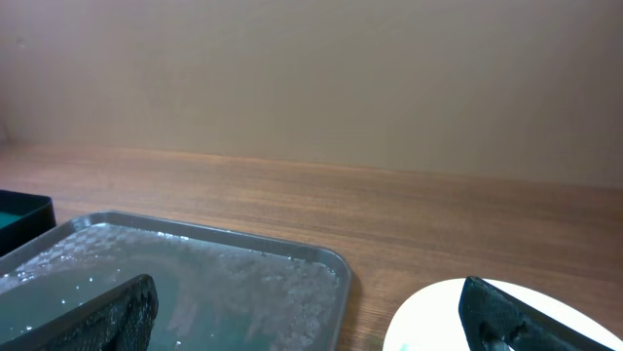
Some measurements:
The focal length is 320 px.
In 3D, how far are the fingertips from the plates at (434,314)?
(A) 24.4 cm (B) 38.3 cm (C) 15.5 cm (D) 60.2 cm
-> A
